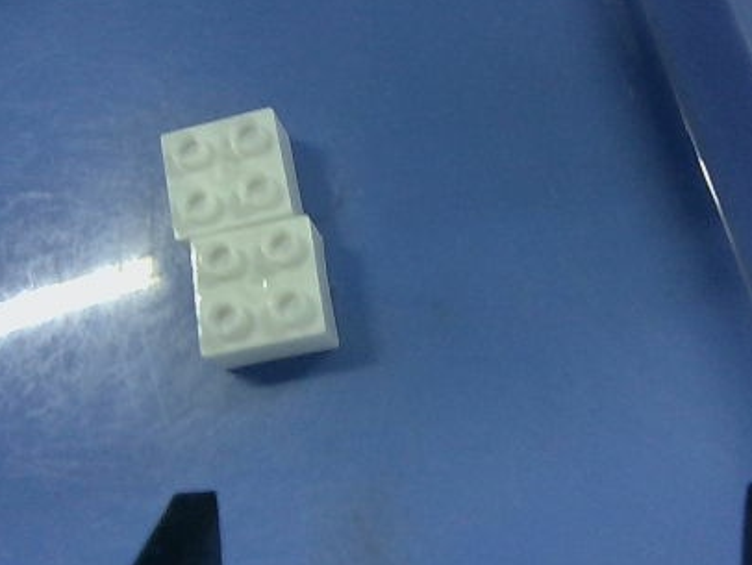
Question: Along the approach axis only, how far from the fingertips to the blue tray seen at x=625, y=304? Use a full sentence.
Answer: The fingertips would draw level with the blue tray seen at x=625, y=304 after a forward move of 7.0 centimetres.

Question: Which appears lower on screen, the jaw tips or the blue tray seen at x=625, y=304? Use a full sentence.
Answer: In the picture, the jaw tips appear lower than the blue tray seen at x=625, y=304.

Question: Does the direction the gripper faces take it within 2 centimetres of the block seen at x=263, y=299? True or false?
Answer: false

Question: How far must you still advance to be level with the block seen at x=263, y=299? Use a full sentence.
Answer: For the fingertips to be even with the block seen at x=263, y=299, the arm must advance 6.0 centimetres.

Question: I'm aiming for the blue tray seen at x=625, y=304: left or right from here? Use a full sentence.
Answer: Relative to the gripper, the blue tray seen at x=625, y=304 is on the right.

